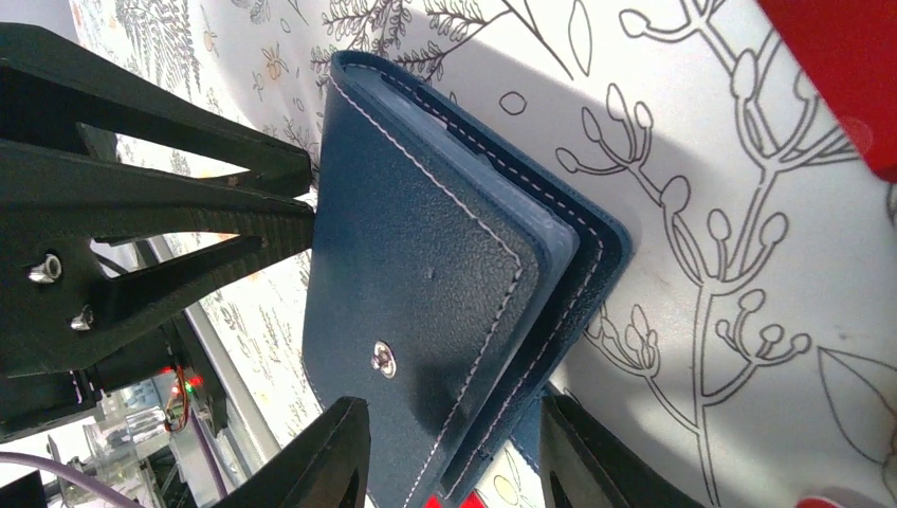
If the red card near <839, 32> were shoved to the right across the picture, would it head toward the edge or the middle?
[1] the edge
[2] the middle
1
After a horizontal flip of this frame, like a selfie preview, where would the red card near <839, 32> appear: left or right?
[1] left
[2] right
1
